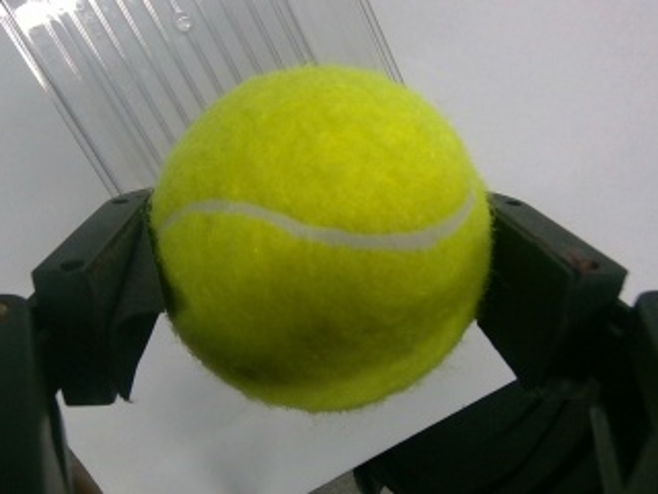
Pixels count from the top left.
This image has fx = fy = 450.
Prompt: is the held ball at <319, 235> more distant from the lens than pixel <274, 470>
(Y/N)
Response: N

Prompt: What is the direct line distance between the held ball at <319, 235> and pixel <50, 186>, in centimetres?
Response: 18.7

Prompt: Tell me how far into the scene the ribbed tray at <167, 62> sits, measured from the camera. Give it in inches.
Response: 7.7

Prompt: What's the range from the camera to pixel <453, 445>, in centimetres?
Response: 33.4

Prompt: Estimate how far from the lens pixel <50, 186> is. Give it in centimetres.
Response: 19.3

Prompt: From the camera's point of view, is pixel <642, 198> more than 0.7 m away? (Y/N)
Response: N

